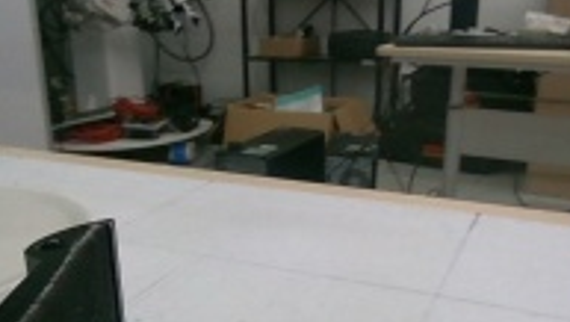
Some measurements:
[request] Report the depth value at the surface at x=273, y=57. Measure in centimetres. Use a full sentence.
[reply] The surface at x=273, y=57 has a depth from the camera of 346.3 cm.
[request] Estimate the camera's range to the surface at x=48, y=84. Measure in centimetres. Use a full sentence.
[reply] In this image, the depth of the surface at x=48, y=84 is roughly 309.5 cm.
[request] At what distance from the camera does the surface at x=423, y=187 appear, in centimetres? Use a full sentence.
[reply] In camera coordinates, the surface at x=423, y=187 has a depth of 259.7 cm.
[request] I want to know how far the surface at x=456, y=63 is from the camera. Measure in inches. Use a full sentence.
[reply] The surface at x=456, y=63 appears at a camera distance of 63.1 in.
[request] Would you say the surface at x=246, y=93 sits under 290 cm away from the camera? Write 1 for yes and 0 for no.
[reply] 0
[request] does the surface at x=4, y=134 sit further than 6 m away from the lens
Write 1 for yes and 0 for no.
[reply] 0
